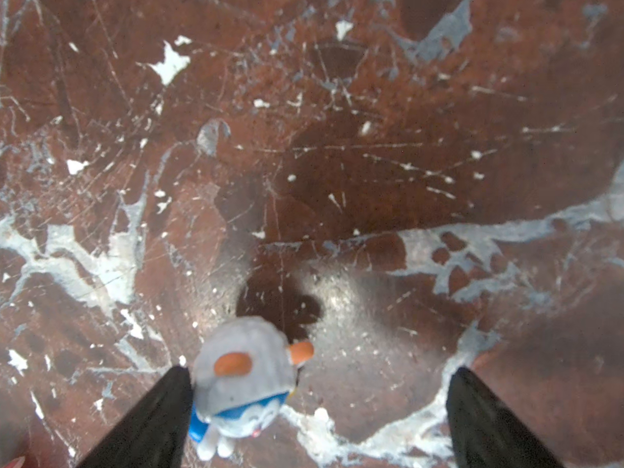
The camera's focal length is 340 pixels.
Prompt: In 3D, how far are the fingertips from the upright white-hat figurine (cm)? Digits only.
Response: 2.0

